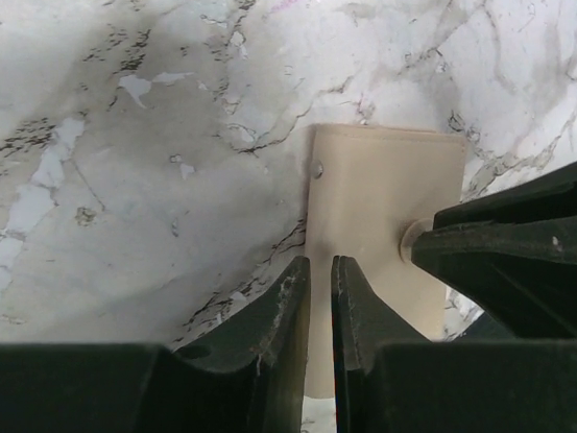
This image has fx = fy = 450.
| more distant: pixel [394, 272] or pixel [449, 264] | pixel [394, 272] |
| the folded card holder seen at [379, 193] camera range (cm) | 16.6 |
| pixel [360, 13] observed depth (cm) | 16.7 |
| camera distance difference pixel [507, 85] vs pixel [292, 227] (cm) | 5.9 |
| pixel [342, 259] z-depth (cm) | 13.9 |
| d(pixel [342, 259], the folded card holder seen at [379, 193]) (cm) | 3.9 |
